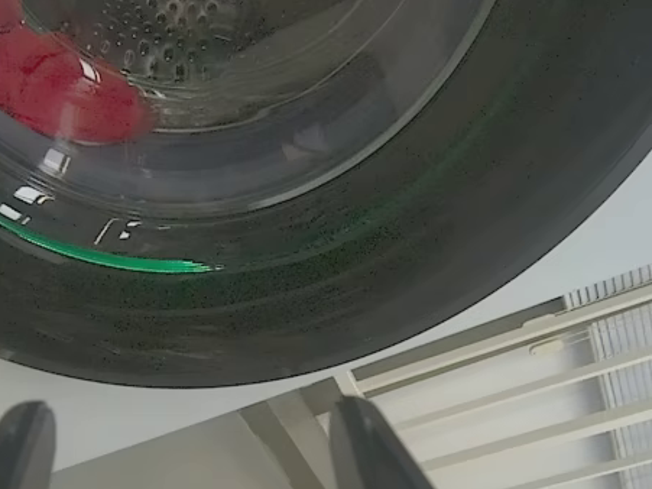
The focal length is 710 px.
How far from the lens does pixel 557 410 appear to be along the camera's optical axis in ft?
5.951

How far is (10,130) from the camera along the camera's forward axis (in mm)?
381

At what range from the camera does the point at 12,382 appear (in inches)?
16.47

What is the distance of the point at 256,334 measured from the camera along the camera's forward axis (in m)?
0.403

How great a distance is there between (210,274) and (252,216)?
0.041 m

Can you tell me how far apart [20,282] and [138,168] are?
9.5 cm

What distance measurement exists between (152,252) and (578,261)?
238 mm

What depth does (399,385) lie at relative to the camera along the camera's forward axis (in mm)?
1763

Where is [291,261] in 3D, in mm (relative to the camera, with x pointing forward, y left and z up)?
(407, 20, -10)

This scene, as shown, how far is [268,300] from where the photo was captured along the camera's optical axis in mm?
405

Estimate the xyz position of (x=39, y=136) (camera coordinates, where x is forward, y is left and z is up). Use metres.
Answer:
(0.390, 0.161, 0.062)

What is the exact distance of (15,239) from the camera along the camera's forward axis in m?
0.380

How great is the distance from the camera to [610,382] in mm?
1770

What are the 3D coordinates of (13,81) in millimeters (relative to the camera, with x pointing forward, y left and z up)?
(380, 170, 91)

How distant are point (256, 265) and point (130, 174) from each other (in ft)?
0.298

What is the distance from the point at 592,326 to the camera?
170.8 centimetres
